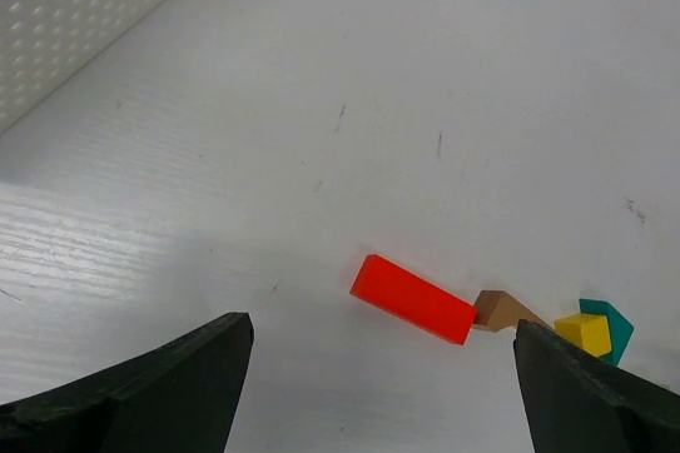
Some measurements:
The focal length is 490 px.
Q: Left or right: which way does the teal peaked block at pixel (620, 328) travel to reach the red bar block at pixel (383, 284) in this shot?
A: left
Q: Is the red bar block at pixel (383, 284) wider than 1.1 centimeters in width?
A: yep
